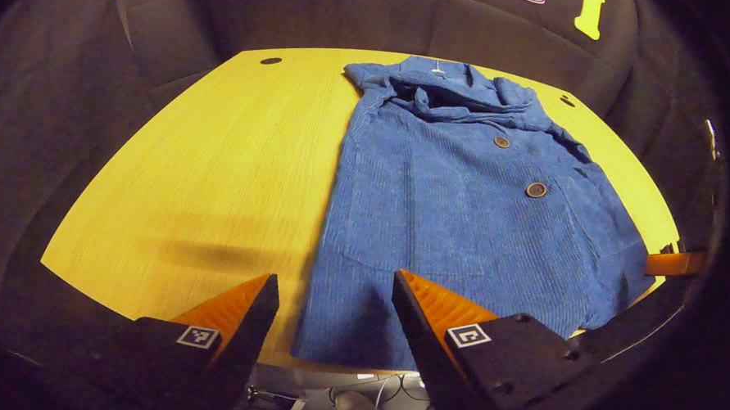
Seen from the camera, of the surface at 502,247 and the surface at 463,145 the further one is the surface at 463,145.
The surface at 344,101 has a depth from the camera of 39 cm.
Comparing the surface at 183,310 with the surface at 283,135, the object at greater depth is the surface at 283,135.
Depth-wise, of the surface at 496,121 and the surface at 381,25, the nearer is the surface at 496,121.
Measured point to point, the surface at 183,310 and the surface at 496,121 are 47 cm apart.
